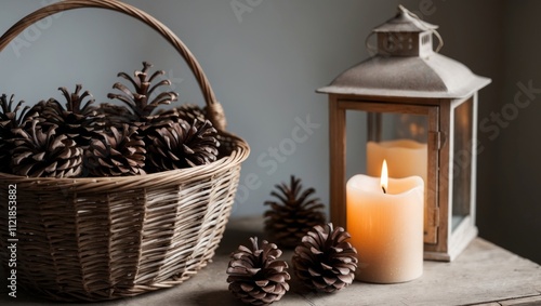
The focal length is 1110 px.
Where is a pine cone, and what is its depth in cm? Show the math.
Position in the image: (44, 153)
Edges: (13, 144), (81, 162)
Apparent span = √((81 − 13)² + (162 − 144)²) = 70 px
Real span ≈ 6.7 cm
Distance from the camera = focal length × real span ÷ apparent span = 1110 × 6.7 ÷ 70 = 106.2 cm
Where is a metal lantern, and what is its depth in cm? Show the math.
Position in the image: (413, 128)
Edges: (383, 24), (450, 260)
Apparent span = √((450 − 383)² + (260 − 24)²) = 245 px
Real span ≈ 26.6 cm
Distance from the camera = focal length × real span ÷ apparent span = 1110 × 26.6 ÷ 245 = 120.5 cm
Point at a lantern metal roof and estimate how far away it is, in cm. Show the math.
Position in the image: (408, 69)
Edges: (319, 89), (490, 80)
Apparent span = √((490 − 319)² + (89 − 80)²) = 171 px
Real span ≈ 18.4 cm
Distance from the camera = focal length × real span ÷ apparent span = 1110 × 18.4 ÷ 171 = 119.4 cm
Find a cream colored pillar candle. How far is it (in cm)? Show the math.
Position in the image: (386, 227)
Edges: (390, 165), (393, 282)
Apparent span = √((393 − 390)² + (282 − 165)²) = 117 px
Real span ≈ 12.1 cm
Distance from the camera = focal length × real span ÷ apparent span = 1110 × 12.1 ÷ 117 = 114.8 cm
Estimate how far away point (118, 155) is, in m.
1.063
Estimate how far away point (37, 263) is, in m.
1.078
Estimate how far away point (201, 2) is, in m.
1.354
